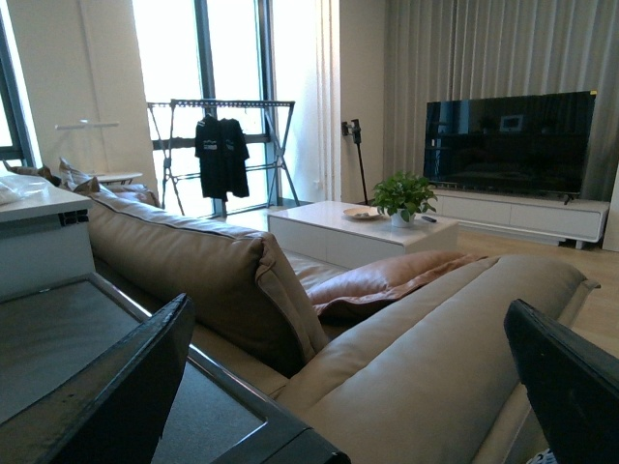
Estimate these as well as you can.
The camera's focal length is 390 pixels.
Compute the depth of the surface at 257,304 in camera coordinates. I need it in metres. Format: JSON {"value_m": 0.648}
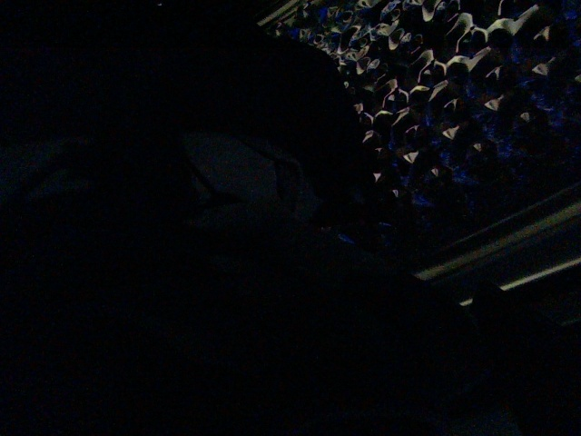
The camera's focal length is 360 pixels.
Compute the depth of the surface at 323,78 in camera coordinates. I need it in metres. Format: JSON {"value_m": 0.288}
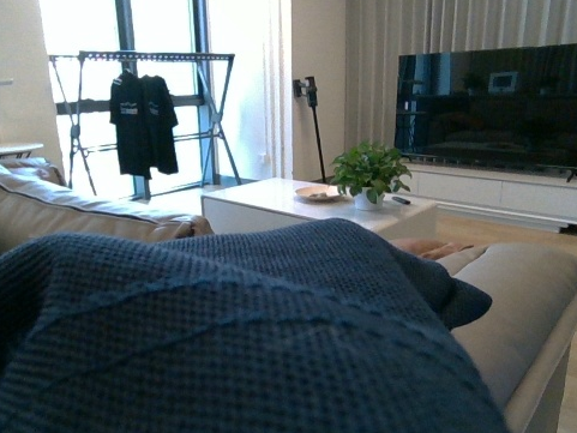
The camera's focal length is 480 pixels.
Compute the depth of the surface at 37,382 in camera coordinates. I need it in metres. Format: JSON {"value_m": 0.070}
